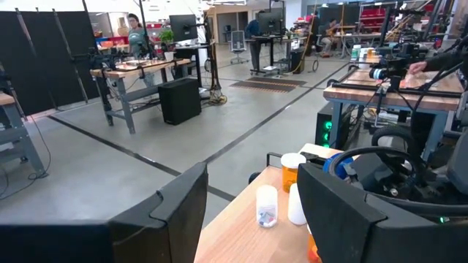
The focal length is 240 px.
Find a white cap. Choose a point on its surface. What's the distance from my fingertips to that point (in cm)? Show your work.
Where the fingertips would meet: pixel (257, 174), depth ≈ 11.0 cm
White cap: pixel (289, 160), depth ≈ 44.4 cm
Forward = object depth - fingertip depth = 44.4 - 11.0 = 33.4 cm
Right of the fingertips ≈ 9.2 cm
Down from the fingertips ≈ 3.1 cm
Straight-line distance = √(forward² + right² + down²) = √(33.4² + 9.2² + 3.1²) = 34.8 cm
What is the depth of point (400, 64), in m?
1.390
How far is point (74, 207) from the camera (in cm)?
199.1
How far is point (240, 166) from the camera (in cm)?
238.6
